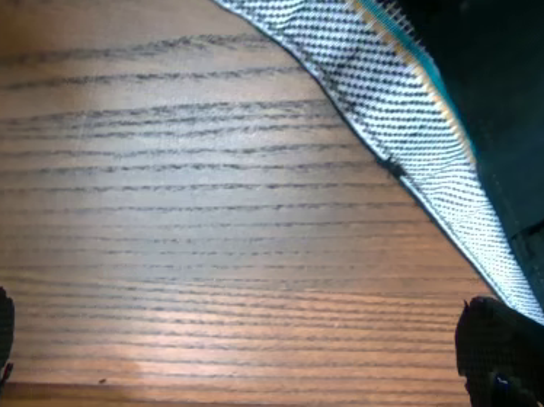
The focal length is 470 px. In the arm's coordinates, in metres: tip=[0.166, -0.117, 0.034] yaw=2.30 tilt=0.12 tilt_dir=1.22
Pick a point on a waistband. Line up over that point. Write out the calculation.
Waistband: at (355, 29)
Where the gripper would land: (228, 175)
Error right in the image ≈ 0.030 m
Error up in the image ≈ 0.044 m
Image right, in the arm's axes = (cos(yaw), sin(yaw)) = (cos(2.30), sin(2.30)) = (-0.666, 0.746)
Image up, in the arm's axes = (-sin(yaw), cos(yaw)) = (-0.746, -0.666)
Move = error right · image right + error up · image up = 0.030 · (-0.666, 0.746) + 0.044 · (-0.746, -0.666) = (-0.053, -0.007) m
New position = tip + move = (0.166, -0.117) + (-0.053, -0.007) = (0.113, -0.124) m
Length of the move = √((-0.053)² + (-0.007)²) = 0.053 m
Lined up already (within 0.02 m)? 0.053 ≥ 0.02, so no
